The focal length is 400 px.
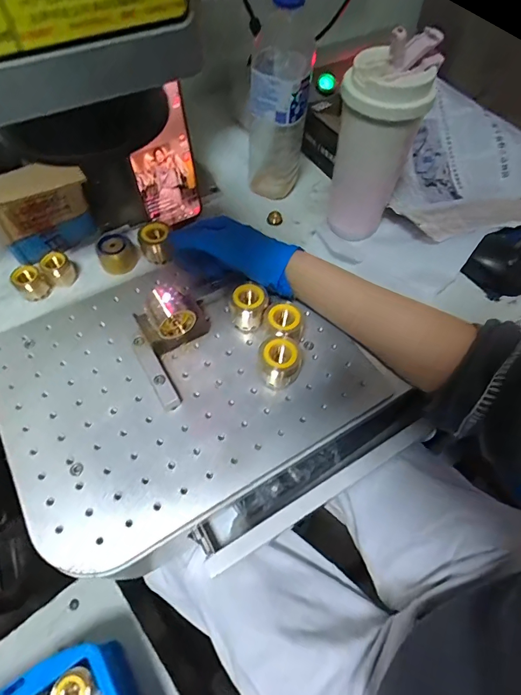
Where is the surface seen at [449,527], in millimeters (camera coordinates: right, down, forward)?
(220, 208, 459)

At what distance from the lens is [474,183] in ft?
1.799

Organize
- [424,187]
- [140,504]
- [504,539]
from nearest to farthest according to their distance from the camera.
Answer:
[140,504]
[504,539]
[424,187]

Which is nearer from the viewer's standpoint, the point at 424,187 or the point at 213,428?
the point at 213,428

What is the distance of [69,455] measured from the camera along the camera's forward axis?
35.4cm

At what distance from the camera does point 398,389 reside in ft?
1.336

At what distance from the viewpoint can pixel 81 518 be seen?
1.078 feet

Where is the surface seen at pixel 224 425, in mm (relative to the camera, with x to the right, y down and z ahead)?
(-34, 74, 373)

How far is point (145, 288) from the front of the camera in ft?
1.486

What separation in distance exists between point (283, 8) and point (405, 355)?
35.9 cm

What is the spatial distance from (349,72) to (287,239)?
192 millimetres

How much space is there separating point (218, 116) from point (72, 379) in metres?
0.547

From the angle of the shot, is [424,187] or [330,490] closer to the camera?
[330,490]

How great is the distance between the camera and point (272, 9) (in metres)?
0.392

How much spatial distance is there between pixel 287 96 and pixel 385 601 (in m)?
0.627

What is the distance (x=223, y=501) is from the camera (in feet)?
1.115

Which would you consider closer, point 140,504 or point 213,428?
point 140,504

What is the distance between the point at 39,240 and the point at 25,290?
6.6 cm

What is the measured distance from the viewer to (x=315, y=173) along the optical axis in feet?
1.911

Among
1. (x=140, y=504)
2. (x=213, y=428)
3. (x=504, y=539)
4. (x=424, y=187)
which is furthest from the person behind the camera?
(x=424, y=187)

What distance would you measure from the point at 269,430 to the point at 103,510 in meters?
0.158

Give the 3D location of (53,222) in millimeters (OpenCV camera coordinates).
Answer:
(-238, -143, 454)

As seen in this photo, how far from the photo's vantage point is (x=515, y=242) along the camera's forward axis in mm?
501
